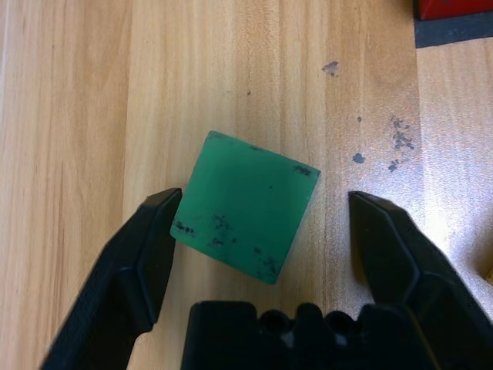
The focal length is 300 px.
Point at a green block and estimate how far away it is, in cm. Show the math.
Pixel: (243, 204)
Opposite edges: (221, 261), (265, 150)
Size in the image = √((265 − 221)² + (261 − 150)²) = 119 px
True size ≈ 3.8 cm
Depth = focal length × true size ÷ size in the image = 300 × 3.8 ÷ 119 = 9.6 cm
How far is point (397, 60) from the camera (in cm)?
12.8
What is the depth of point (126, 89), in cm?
15.9
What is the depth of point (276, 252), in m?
0.093
